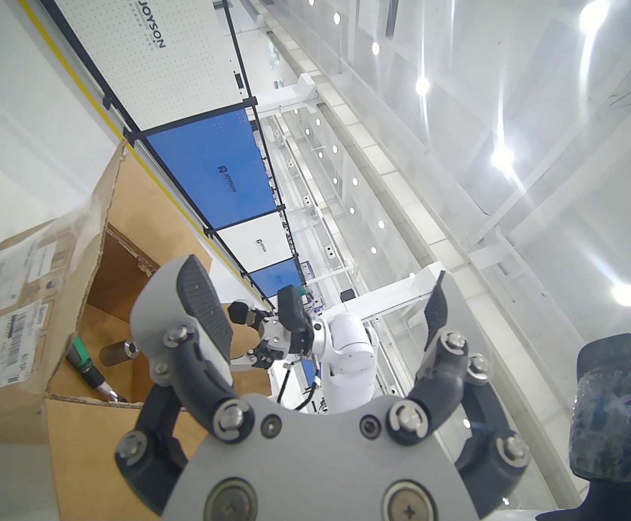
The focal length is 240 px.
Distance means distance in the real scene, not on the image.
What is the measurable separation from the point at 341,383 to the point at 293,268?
15.415ft

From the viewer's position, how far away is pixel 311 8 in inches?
302.01

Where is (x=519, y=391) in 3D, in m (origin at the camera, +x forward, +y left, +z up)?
(4.547, -4.065, -2.700)

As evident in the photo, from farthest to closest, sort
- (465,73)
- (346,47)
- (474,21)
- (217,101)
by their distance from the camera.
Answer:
(346,47)
(465,73)
(474,21)
(217,101)

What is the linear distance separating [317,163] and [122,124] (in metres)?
7.719

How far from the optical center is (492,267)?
17.389 ft

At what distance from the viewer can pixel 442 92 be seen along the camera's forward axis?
195.26 inches

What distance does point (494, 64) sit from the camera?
3807mm

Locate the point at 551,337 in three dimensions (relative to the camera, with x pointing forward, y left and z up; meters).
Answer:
(4.470, -4.660, -1.565)

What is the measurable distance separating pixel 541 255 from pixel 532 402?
298.6cm

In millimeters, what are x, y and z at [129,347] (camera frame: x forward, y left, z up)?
(417, 355, -159)

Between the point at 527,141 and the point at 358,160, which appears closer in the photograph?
the point at 527,141

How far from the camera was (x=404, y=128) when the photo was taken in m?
6.217

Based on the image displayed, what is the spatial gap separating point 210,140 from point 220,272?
1801mm

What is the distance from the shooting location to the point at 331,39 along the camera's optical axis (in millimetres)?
7470

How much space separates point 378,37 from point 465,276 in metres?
6.465

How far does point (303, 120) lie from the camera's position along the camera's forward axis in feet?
30.023

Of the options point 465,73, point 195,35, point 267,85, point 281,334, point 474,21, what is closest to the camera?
point 281,334

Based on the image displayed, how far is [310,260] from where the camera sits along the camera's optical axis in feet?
26.026

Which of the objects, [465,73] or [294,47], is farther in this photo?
[294,47]

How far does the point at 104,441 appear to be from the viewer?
202 millimetres

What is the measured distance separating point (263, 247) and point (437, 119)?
4.945m

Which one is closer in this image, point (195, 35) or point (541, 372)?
point (195, 35)
